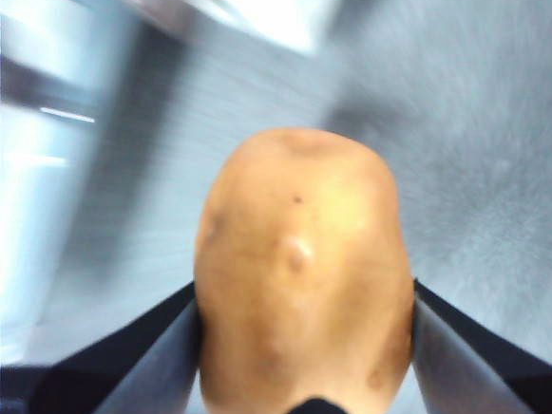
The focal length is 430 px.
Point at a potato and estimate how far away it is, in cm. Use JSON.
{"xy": [305, 284], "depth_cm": 9.0}
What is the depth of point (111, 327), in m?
0.207
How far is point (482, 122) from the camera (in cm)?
17.8
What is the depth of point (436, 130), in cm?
18.0
